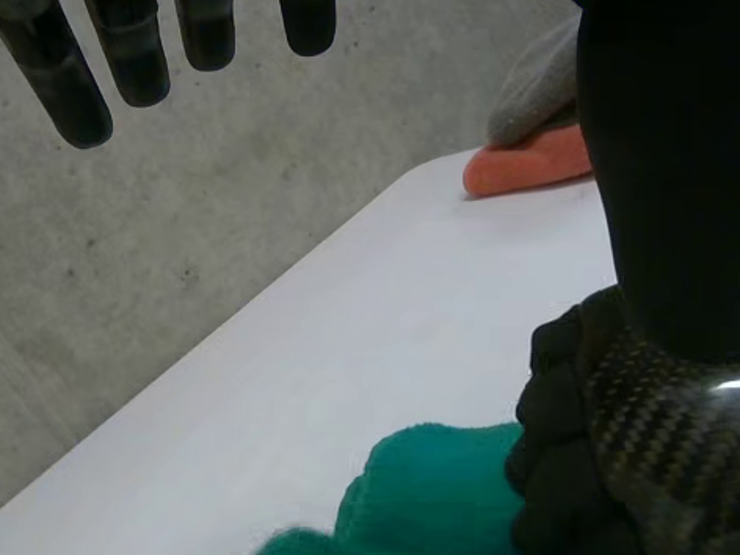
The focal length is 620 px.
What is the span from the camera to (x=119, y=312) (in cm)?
66.8

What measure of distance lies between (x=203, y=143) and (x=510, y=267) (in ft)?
1.403

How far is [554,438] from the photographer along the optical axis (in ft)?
0.557

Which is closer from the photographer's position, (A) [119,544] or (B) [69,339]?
(A) [119,544]

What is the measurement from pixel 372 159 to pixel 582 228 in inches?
18.93

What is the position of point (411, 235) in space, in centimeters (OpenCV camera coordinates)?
(4.5, -4.7, 69.7)

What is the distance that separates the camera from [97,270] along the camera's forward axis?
0.653m

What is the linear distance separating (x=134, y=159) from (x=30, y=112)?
0.116 m

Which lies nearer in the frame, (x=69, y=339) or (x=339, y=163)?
(x=69, y=339)

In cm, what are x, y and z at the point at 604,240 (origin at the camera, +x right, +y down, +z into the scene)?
(17.9, -2.8, 48.4)

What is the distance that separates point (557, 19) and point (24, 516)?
132.2 centimetres

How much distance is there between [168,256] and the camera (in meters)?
0.711

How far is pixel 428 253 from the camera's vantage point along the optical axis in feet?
2.062

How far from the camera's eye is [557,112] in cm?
63.9

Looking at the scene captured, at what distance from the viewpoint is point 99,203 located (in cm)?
65.7

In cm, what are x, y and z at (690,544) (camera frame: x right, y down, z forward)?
(6.8, 5.7, 13.4)

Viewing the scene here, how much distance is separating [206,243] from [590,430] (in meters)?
0.645

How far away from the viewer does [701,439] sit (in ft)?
0.462

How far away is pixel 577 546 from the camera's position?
0.157 m

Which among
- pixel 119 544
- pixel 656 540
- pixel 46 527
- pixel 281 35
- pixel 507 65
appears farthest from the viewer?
pixel 507 65

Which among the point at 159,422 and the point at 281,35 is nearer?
the point at 159,422

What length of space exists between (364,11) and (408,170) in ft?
0.828

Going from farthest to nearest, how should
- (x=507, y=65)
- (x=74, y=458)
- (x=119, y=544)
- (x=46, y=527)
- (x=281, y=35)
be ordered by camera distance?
(x=507, y=65) > (x=281, y=35) > (x=74, y=458) > (x=46, y=527) > (x=119, y=544)
